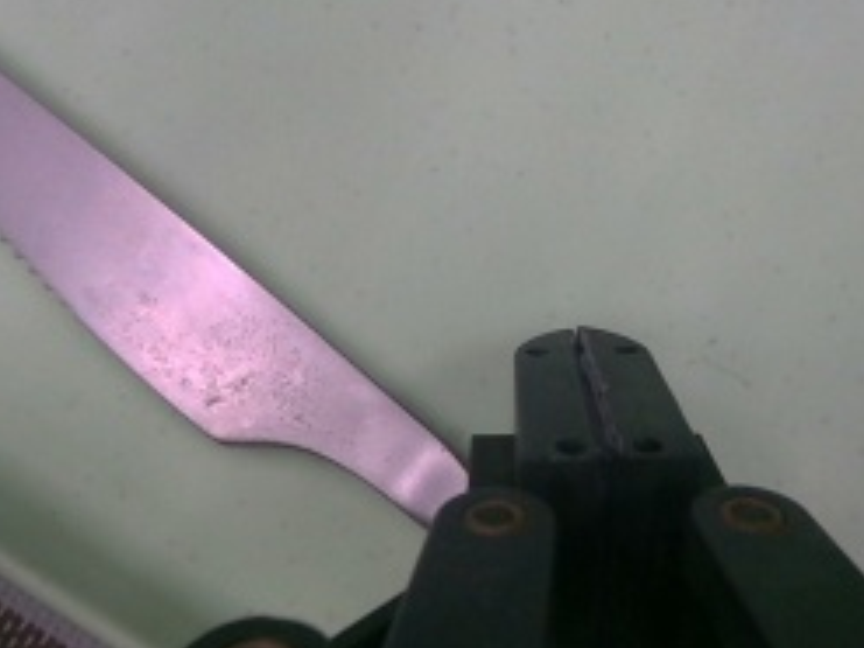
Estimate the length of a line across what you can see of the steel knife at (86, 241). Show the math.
Actual size ≈ 2.0 cm
Endpoints: (49, 286), (137, 182)
Apparent size = √((137 - 49)² + (286 - 182)²) = 136 px
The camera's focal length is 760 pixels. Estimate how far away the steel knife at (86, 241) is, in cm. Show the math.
Distance from the camera = focal length · actual size / apparent size = 760 · 2.0 / 136 = 11.2 cm
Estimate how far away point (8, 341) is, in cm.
11.1
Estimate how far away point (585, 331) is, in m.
0.114
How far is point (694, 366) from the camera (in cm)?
11.5
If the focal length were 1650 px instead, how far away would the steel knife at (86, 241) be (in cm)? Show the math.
Distance from the camera = focal length · actual size / apparent size = 1650 · 2.0 / 136 = 24.3 cm
